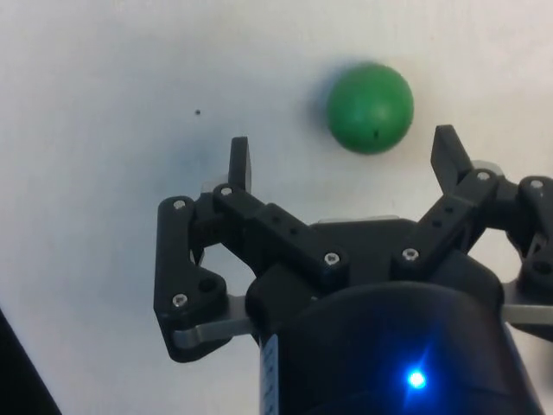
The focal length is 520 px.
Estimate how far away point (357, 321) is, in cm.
11.3
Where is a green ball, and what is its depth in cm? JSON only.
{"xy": [369, 105], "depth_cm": 24.3}
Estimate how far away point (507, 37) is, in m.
0.262
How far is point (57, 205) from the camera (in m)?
0.332
